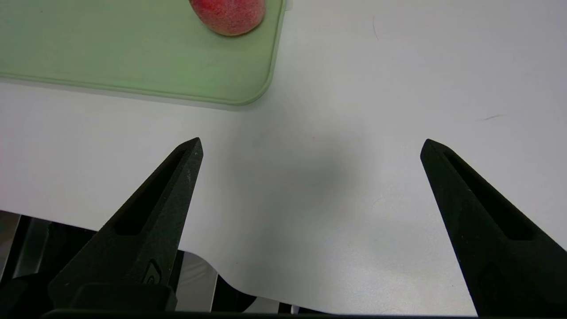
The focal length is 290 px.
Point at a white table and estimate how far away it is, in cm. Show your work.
Pixel: (354, 89)
Edge pixels: (283, 20), (283, 301)
Size in the image = 301 - 20 = 281 px
Real size ~ 26.7 cm
Depth = focal length * real size / size in the image = 290 * 26.7 / 281 = 27.6 cm
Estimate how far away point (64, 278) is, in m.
0.061
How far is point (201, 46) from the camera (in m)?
0.295
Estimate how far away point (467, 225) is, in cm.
8.5
